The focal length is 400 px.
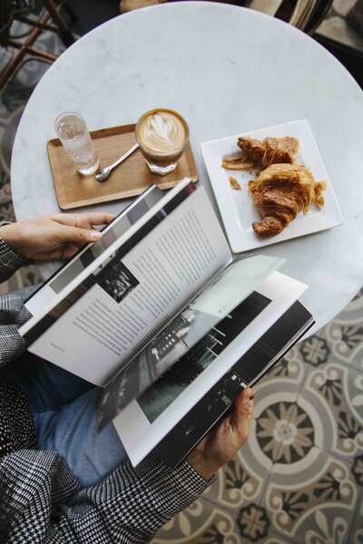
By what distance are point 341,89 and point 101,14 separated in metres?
1.29

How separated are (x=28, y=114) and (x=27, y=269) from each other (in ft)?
2.58

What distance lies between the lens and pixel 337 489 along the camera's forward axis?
1466mm

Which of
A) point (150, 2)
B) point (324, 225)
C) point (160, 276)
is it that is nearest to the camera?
point (160, 276)

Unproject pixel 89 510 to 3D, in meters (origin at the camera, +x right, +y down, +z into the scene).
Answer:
(-0.19, 0.49, 0.83)

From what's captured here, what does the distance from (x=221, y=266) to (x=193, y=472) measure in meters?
0.44

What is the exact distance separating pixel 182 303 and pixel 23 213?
47 cm

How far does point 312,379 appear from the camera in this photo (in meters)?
1.56

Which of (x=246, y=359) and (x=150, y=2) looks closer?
(x=246, y=359)

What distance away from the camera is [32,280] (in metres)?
1.65

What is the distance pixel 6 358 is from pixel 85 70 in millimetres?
745

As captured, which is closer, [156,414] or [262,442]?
[156,414]

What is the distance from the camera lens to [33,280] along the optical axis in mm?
1651

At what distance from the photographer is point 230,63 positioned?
41.6 inches

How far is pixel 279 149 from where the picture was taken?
3.09 ft

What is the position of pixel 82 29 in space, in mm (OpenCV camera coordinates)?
(-449, -1096, 1828)

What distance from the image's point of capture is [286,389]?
155 cm

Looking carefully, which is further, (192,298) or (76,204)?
(76,204)

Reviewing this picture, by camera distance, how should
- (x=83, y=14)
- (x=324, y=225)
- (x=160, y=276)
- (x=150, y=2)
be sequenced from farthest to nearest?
(x=83, y=14) → (x=150, y=2) → (x=324, y=225) → (x=160, y=276)

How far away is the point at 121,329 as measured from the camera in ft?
2.34

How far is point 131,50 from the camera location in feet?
3.49

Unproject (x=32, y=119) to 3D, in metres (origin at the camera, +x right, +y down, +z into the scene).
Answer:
(-0.38, -0.39, 1.03)

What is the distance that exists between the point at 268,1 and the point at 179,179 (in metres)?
0.73
